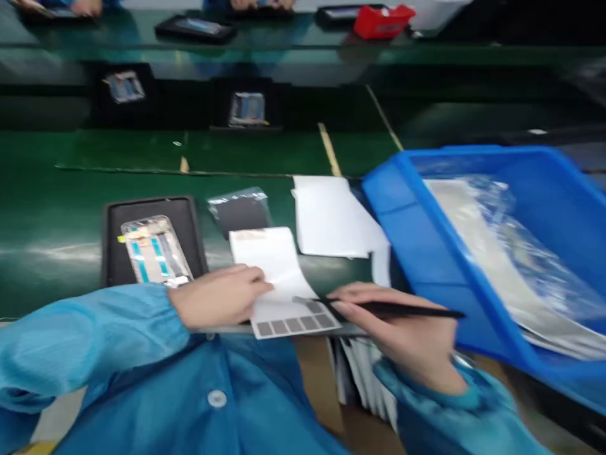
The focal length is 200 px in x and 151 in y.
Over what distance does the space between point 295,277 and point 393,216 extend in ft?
0.692

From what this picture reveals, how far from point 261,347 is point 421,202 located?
1.398 feet

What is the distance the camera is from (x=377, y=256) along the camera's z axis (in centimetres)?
42.8

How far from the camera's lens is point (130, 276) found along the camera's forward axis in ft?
0.737

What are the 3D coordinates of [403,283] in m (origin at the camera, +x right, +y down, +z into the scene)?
(0.137, 0.115, 0.426)

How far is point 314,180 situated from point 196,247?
277mm

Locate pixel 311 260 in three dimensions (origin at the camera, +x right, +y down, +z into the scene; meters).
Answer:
(0.010, 0.071, 0.377)

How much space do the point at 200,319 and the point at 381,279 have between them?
0.302 metres

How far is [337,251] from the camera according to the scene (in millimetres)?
393

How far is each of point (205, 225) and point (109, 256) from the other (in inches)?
6.52

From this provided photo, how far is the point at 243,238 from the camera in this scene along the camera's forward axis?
0.322 metres

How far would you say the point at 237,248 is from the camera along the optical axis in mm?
315

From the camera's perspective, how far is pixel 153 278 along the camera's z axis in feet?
0.774

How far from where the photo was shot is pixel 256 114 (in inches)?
17.53

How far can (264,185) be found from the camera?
0.387 m

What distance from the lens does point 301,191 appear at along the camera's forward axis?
16.13 inches

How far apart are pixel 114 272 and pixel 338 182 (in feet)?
1.455

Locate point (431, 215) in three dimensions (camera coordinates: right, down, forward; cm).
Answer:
(15.2, -2.2, 38.0)
